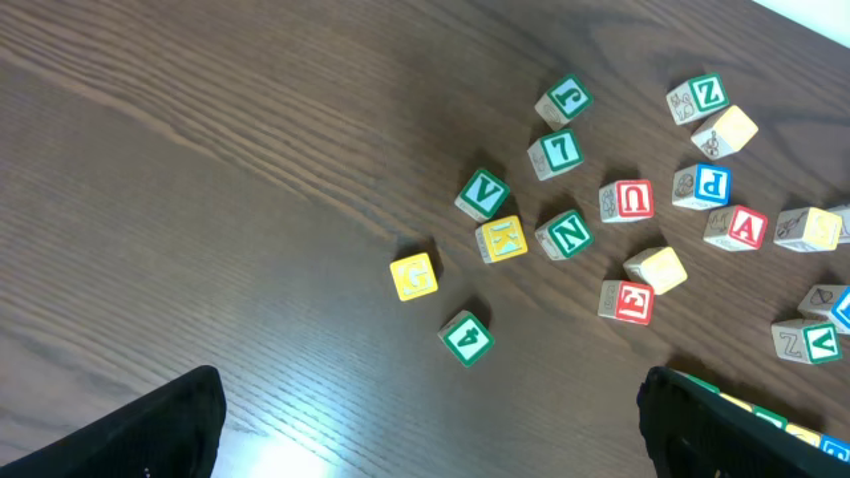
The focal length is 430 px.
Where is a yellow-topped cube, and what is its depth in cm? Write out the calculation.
Pixel: (415, 278)
Opposite edges: (394, 283), (432, 270)
Apparent span = sqrt((432 - 394)^2 + (283 - 270)^2) = 40 px
Physical span: about 3.0 cm
Distance = focal length * physical span / apparent span = 430 * 3.0 / 40 = 32.2 cm
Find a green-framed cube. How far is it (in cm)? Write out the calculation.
Pixel: (482, 197)
Opposite edges: (469, 214), (496, 177)
Apparent span = sqrt((496 - 469)^2 + (214 - 177)^2) = 46 px
Physical span: about 3.5 cm
Distance = focal length * physical span / apparent span = 430 * 3.5 / 46 = 32.7 cm
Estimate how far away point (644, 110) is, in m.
0.39
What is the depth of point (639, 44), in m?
0.39
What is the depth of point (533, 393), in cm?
35.6
